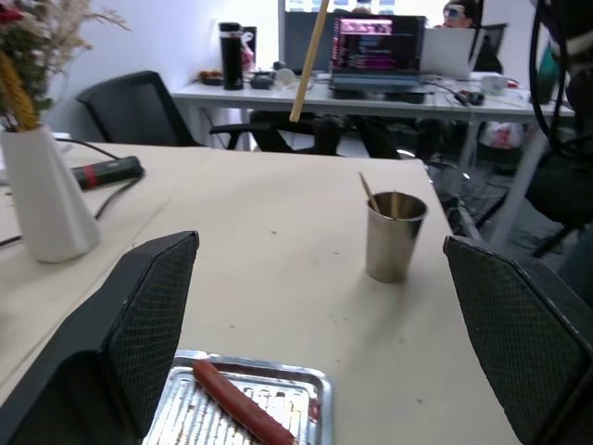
Would the cup at (395, 236) go between two walls 10 centimetres apart? Return a boolean.
true
How much length does the cup at (395, 236) have? Measure in cm. Tell me briefly.
9.6 centimetres.
